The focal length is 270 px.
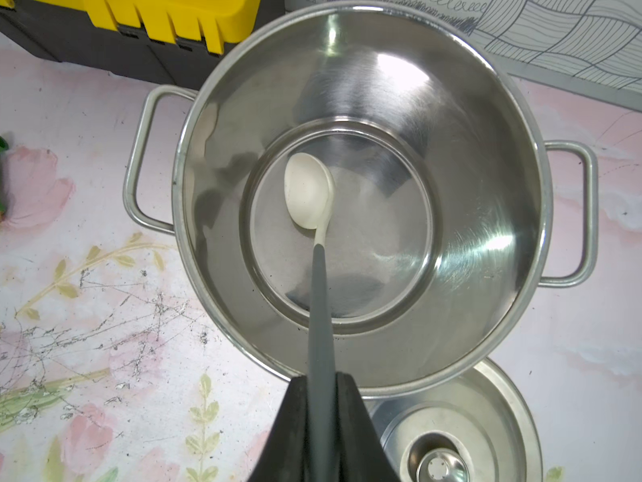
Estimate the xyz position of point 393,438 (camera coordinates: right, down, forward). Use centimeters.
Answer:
(8.5, 21.5, 32.1)

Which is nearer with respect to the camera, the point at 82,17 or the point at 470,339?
the point at 470,339

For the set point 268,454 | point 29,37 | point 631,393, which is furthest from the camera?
point 631,393

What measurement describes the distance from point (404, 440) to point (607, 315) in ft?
0.992

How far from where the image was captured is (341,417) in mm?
75

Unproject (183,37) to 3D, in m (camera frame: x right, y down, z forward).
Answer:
(-0.121, -0.167, 0.233)

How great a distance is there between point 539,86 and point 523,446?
439mm

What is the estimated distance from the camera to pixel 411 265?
0.348m

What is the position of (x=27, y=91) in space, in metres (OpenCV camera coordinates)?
(-0.409, -0.193, 0.366)

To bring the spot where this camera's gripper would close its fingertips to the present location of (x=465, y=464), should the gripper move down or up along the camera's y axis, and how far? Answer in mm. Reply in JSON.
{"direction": "down", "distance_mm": 182}

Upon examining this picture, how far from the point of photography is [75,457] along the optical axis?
0.325 meters

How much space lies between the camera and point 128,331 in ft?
1.114

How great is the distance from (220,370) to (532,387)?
391 mm

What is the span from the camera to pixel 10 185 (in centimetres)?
35.4

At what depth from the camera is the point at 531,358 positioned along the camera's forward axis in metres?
0.346

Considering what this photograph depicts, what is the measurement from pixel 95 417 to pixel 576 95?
74.8cm

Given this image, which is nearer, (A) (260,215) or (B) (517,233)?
(B) (517,233)

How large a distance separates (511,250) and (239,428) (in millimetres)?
344

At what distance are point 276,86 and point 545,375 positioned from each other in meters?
0.446

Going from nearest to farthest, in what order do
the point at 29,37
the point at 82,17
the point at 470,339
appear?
the point at 470,339
the point at 82,17
the point at 29,37

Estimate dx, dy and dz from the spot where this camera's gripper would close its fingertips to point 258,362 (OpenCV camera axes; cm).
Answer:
(-4.0, 2.4, 7.9)

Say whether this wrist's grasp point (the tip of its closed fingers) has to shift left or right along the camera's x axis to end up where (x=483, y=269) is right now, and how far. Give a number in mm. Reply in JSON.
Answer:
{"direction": "right", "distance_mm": 143}

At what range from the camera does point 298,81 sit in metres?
0.256

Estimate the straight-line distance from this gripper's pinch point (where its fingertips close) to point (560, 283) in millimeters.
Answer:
190

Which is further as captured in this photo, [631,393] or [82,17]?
[631,393]

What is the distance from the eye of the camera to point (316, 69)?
0.249 meters

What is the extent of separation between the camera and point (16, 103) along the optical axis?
1.195ft
